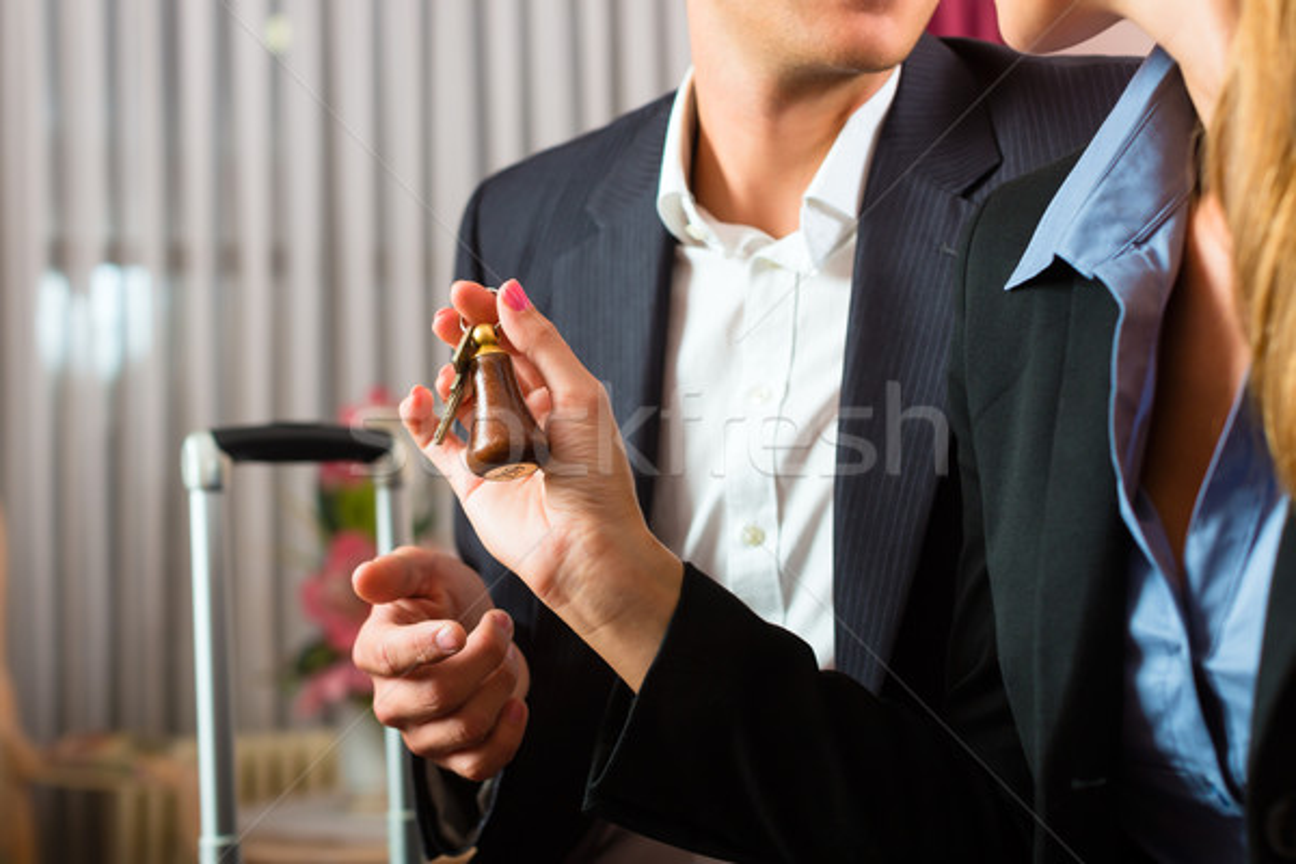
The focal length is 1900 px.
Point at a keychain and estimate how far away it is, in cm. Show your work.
Location: (493, 409)
Edge pixels: (467, 327), (515, 478)
Size in the image = √((515 - 467)² + (478 - 327)²) = 158 px
Real size ≈ 7.7 cm
Distance from the camera = focal length · real size / size in the image = 1900 · 7.7 / 158 = 92.6 cm
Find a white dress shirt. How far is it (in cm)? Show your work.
Location: (759, 383)
Edge pixels: (690, 81), (750, 603)
Size in the image = √((750 - 690)² + (603 - 81)²) = 525 px
Real size ≈ 33.6 cm
Distance from the camera = focal length · real size / size in the image = 1900 · 33.6 / 525 = 121.6 cm
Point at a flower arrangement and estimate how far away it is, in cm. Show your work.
Location: (333, 573)
Edge pixels: (316, 716), (376, 387)
Size in the image = √((376 - 316)² + (716 - 387)²) = 334 px
Real size ≈ 42.5 cm
Distance from the camera = focal length · real size / size in the image = 1900 · 42.5 / 334 = 241.8 cm
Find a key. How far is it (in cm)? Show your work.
Location: (456, 385)
Edge pixels: (439, 443), (471, 329)
Size in the image = √((471 - 439)² + (443 - 329)²) = 118 px
Real size ≈ 6.0 cm
Distance from the camera = focal length · real size / size in the image = 1900 · 6.0 / 118 = 96.6 cm
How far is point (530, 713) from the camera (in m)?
1.224
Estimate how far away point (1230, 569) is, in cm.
95.7
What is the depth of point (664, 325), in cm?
124.0
